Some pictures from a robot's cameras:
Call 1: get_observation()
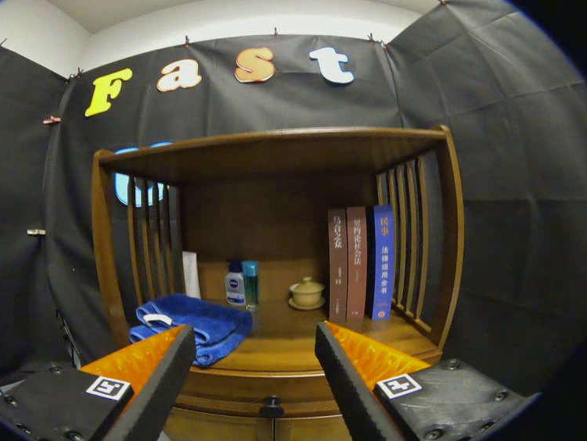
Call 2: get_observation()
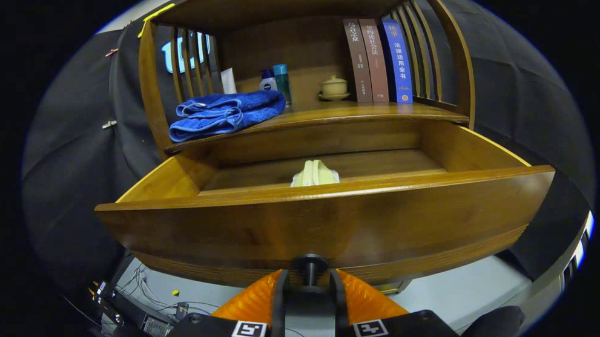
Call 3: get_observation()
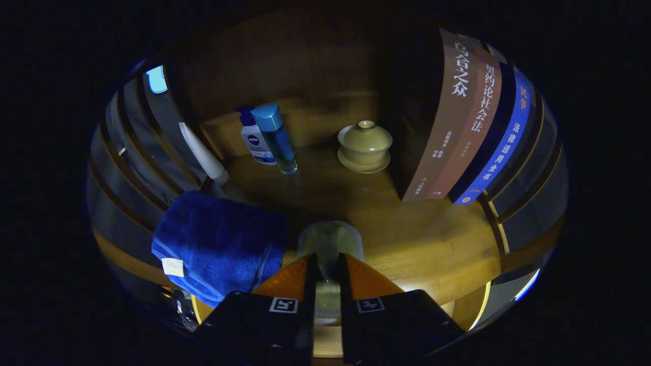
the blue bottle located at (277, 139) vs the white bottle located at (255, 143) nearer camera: the blue bottle
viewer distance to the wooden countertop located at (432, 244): 0.178 meters
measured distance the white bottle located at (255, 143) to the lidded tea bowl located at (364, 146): 0.177 meters
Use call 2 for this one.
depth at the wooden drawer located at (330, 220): 0.116 meters
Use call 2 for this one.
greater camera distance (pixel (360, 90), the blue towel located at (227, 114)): pixel (360, 90)
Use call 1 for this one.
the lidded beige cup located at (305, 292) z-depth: 0.574 meters
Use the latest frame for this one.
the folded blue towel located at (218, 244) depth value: 0.144 meters
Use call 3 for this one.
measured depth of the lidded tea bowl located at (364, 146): 0.218 meters
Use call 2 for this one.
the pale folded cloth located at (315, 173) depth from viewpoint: 0.255 meters
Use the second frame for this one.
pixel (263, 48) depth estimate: 0.498 meters
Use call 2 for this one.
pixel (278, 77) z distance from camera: 0.478 meters
